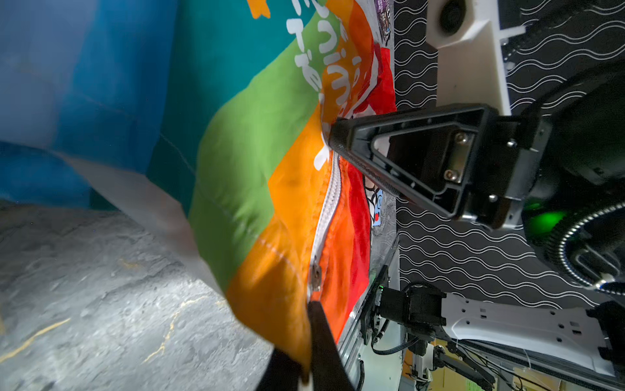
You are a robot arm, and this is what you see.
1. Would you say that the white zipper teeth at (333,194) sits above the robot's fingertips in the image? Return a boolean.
true
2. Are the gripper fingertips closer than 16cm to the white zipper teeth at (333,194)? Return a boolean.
true
